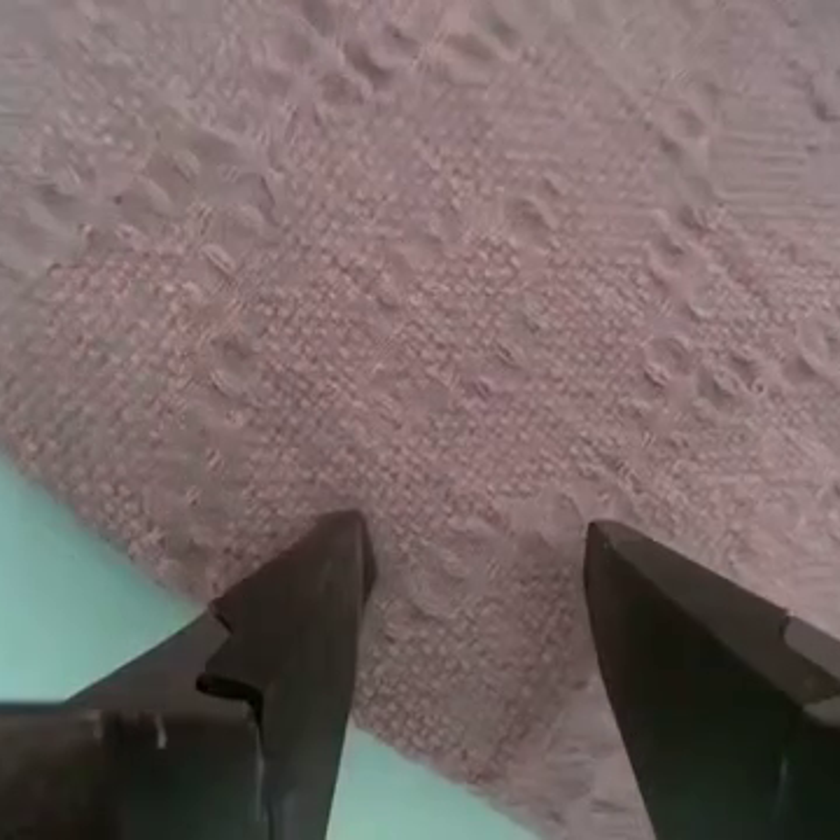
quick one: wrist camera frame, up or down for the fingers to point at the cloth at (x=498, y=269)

It's up.

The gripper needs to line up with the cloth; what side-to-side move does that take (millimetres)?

6 millimetres to the right or so.

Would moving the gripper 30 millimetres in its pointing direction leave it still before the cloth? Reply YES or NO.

NO.

